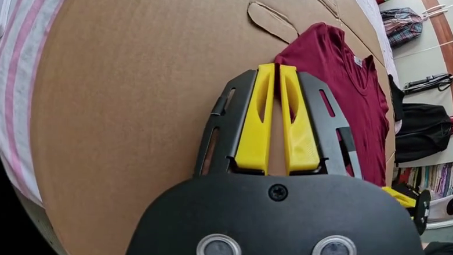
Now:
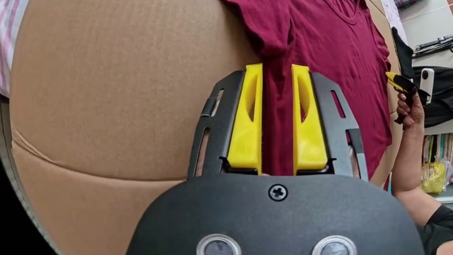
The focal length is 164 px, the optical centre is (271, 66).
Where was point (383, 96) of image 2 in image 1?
[382, 150]
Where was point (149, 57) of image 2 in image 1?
hidden
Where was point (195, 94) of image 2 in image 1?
hidden
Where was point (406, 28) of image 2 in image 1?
[398, 67]
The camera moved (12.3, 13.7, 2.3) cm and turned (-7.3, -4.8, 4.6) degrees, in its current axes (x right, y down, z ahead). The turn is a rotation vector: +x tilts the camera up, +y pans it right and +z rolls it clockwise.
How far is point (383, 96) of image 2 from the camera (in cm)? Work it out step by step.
Same point in image 1: (382, 150)
Lens distortion: too large to triangulate
Estimated depth ≈ 53.2 cm
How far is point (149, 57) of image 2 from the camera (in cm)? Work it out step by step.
Same point in image 1: hidden, so can't triangulate
Estimated depth ≈ 15.1 cm
